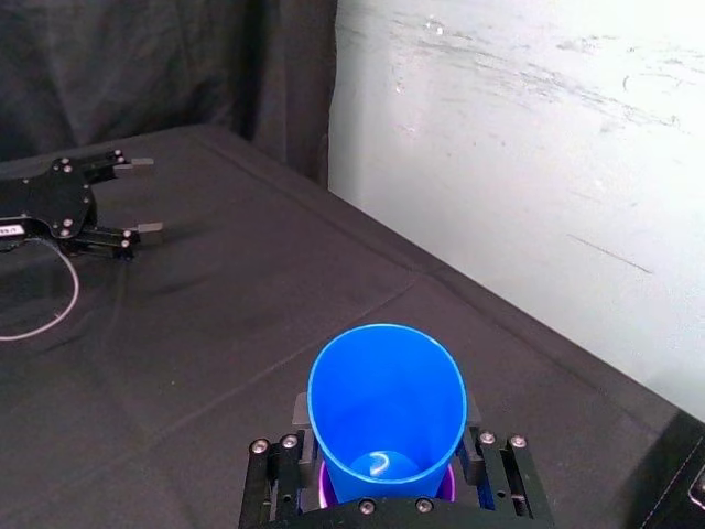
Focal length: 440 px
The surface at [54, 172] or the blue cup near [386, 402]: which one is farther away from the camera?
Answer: the surface at [54, 172]
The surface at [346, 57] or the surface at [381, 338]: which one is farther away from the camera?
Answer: the surface at [346, 57]
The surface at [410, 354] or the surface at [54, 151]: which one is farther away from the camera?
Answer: the surface at [54, 151]
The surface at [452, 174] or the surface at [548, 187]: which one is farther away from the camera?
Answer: the surface at [452, 174]
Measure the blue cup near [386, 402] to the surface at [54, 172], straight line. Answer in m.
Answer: 0.337 metres
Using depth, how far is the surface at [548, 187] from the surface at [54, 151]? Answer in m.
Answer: 0.790 metres
